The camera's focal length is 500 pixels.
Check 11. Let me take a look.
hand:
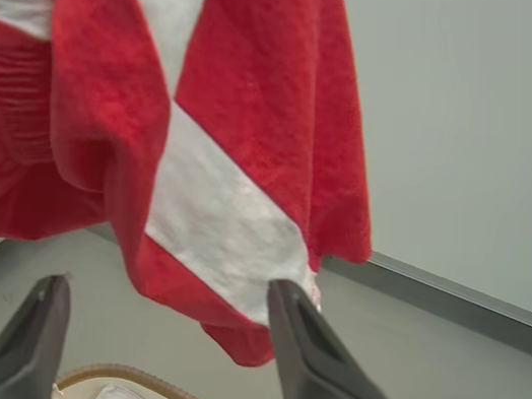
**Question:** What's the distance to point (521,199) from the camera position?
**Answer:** 60.1 centimeters

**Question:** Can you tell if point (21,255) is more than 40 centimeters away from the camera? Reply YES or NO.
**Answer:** YES

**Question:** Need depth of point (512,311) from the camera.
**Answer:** 66.2 centimeters

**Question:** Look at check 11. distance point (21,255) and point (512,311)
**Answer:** 67.5 centimeters

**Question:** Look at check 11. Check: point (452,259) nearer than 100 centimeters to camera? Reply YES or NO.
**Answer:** YES

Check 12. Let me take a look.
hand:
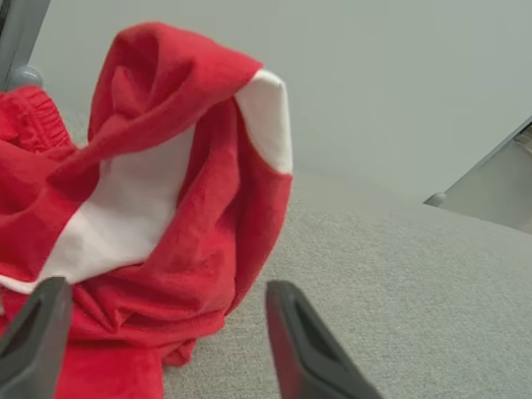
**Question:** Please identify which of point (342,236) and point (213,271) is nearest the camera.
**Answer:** point (213,271)

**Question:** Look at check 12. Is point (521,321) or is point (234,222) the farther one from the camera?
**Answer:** point (521,321)

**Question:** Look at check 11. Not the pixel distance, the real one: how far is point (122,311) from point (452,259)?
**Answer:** 42.7 centimeters

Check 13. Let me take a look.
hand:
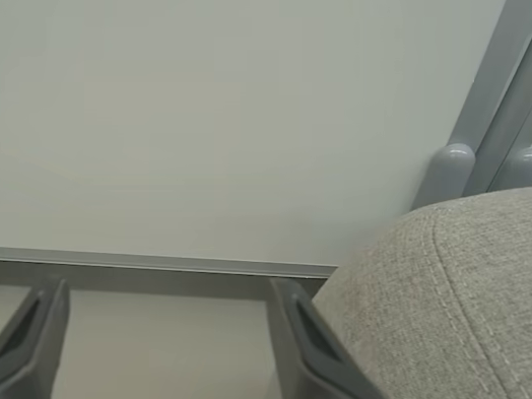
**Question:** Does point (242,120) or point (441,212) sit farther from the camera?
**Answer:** point (242,120)

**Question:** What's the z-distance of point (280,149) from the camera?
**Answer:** 49.4 centimeters

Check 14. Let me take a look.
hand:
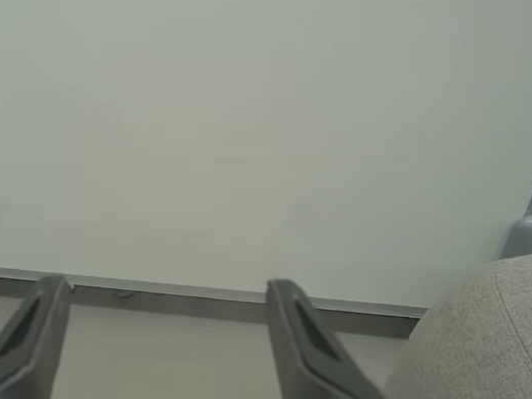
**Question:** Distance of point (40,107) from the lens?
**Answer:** 62.1 centimeters

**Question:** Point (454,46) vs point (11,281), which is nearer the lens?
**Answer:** point (454,46)

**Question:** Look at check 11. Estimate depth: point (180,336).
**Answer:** 64.8 centimeters

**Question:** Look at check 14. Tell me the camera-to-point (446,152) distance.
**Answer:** 65.2 centimeters

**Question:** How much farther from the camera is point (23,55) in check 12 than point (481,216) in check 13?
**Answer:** 31.7 centimeters

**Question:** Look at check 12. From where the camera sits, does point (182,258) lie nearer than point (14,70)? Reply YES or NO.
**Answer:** YES

